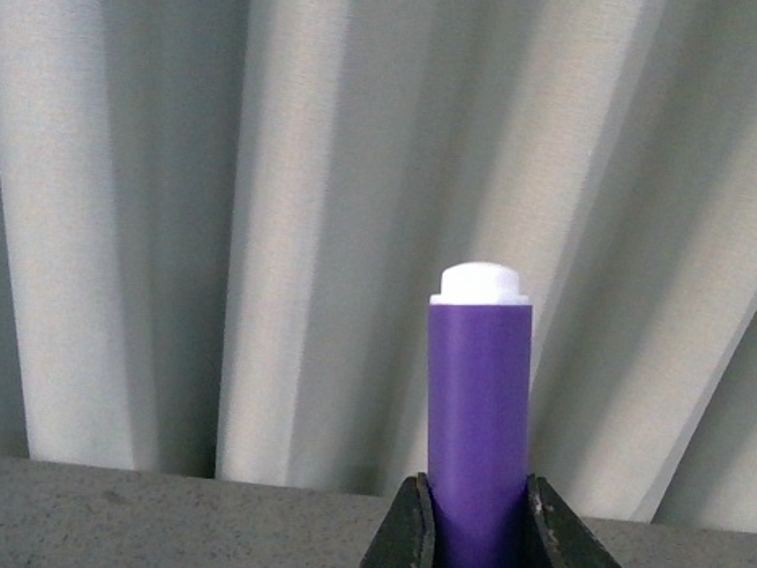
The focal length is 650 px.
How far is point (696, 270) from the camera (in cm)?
39.4
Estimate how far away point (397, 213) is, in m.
0.388
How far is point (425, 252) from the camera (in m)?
0.412
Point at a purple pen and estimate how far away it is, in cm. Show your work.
Position in the image: (479, 312)
Edges: (435, 504), (522, 506)
Span in pixels = √((522 - 435)² + (506 - 504)²) = 87 px
Real span ≈ 1.2 cm
Distance = focal length × real span / span in pixels = 650 × 1.2 / 87 = 9.0 cm
